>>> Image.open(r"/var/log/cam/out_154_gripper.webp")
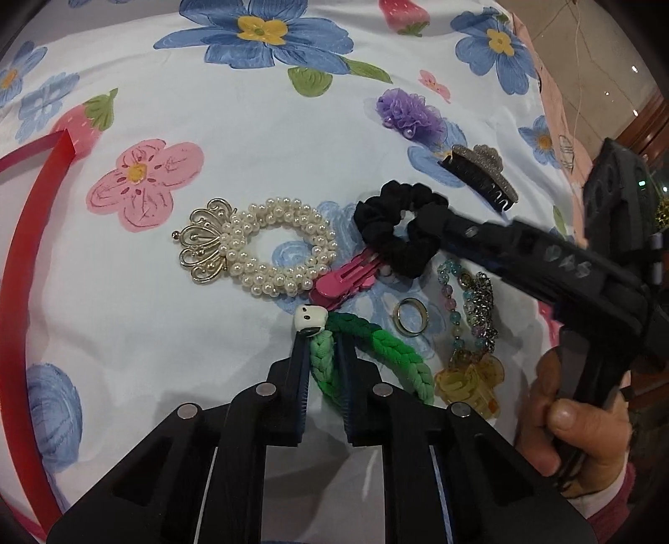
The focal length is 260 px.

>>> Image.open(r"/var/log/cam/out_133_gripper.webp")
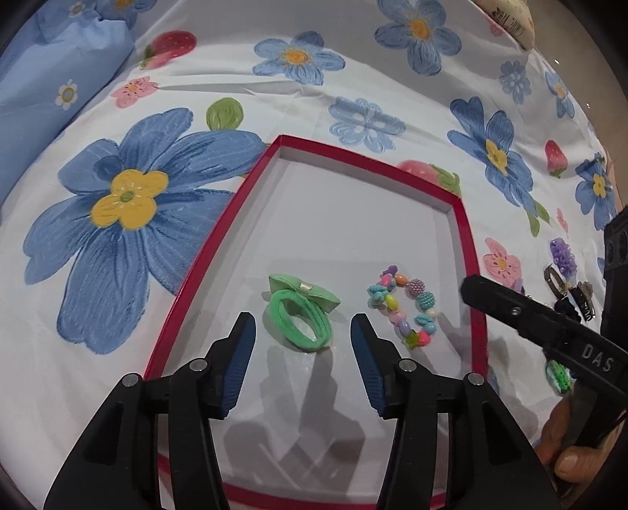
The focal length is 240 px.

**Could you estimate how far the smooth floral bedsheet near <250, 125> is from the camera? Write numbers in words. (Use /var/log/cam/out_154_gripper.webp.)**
Seven inches.

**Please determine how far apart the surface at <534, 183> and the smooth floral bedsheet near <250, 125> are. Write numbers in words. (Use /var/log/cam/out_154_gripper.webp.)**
Twenty-one inches.

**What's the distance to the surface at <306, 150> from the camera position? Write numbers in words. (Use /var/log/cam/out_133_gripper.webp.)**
Nine inches.

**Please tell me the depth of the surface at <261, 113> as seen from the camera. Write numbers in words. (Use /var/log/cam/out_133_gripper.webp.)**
Eleven inches.

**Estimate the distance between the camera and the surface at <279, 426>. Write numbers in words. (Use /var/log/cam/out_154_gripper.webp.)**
Three inches.

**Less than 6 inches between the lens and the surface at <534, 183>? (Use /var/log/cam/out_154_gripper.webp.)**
No.

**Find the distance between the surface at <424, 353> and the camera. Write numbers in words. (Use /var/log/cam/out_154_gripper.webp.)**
Six inches.

